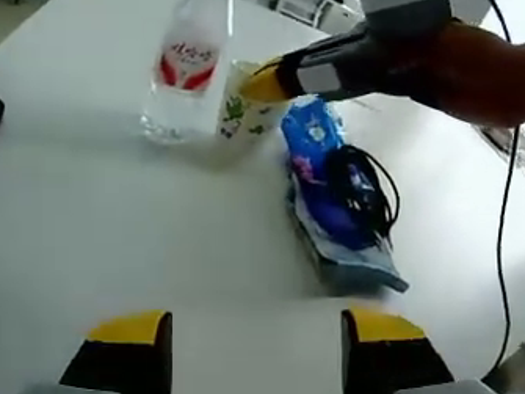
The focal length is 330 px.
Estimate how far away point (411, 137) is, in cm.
68.6
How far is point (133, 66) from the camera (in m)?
0.394
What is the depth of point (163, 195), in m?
0.262
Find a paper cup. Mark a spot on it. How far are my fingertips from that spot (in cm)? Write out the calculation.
Where the fingertips would meet: pixel (251, 296), depth ≈ 12.4 cm
Paper cup: pixel (245, 123), depth ≈ 31.1 cm
Forward = object depth − fingertip depth = 31.1 − 12.4 = 18.7 cm
Right of the fingertips ≈ -0.9 cm
Down from the fingertips ≈ -9.3 cm
Straight-line distance = √(forward² + right² + down²) = √(18.7² + (-0.9)² + (-9.3)²) = 20.9 cm
